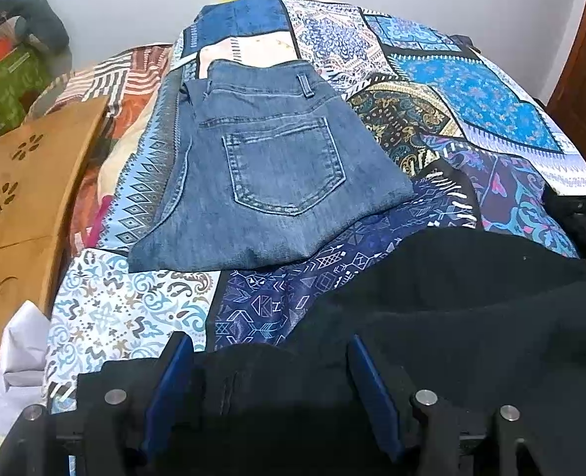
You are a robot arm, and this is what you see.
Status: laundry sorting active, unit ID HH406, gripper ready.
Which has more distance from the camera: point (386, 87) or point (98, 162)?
point (98, 162)
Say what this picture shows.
A folded piece of blue denim clothing and some dark fabric lie on a colorful patchwork-patterned cover, with gripper fingers at the bottom edge.
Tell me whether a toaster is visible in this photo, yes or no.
No, there is no toaster in view.
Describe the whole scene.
A surface is covered with a patchwork-patterned cloth in blues, whites, oranges and other colors. Folded blue denim with a pocket showing lies near the middle, and a large dark fabric item is spread across the lower and right side. Two dark gripper fingers with bluish edges reach in from the bottom, and a brown panel with small dark cutouts is at the left.
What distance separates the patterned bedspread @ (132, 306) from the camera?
around 187mm
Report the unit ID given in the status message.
HH406
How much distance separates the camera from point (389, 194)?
around 223mm
